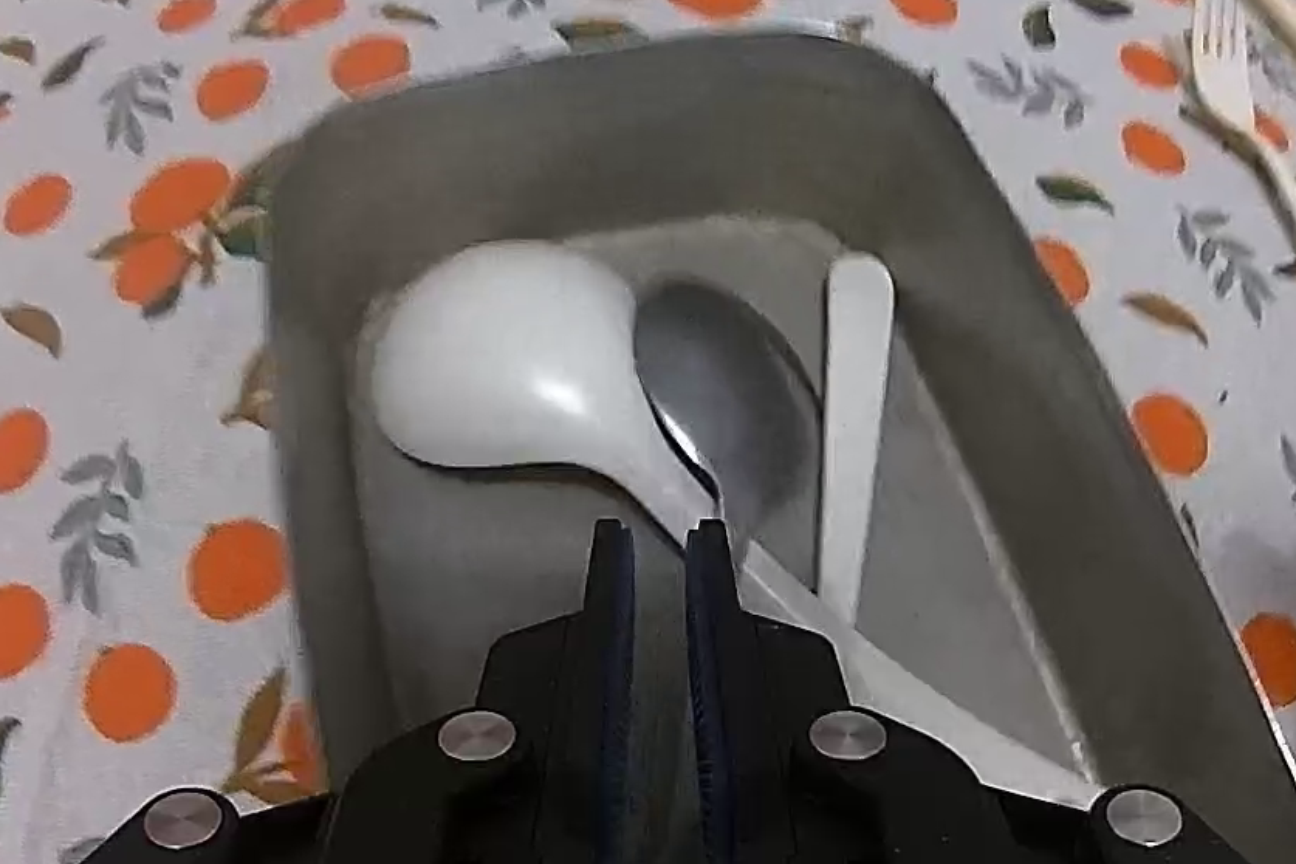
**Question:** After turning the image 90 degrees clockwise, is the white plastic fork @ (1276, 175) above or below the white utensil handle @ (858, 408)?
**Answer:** Below.

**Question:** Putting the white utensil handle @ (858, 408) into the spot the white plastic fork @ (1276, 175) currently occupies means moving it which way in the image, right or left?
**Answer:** Right.

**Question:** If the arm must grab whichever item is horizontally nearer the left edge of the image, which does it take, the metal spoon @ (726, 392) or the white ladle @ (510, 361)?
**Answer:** The white ladle.

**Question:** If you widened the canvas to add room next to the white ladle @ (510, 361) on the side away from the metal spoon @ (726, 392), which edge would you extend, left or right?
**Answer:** Left.

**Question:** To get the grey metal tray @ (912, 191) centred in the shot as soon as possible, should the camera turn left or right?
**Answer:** Right.

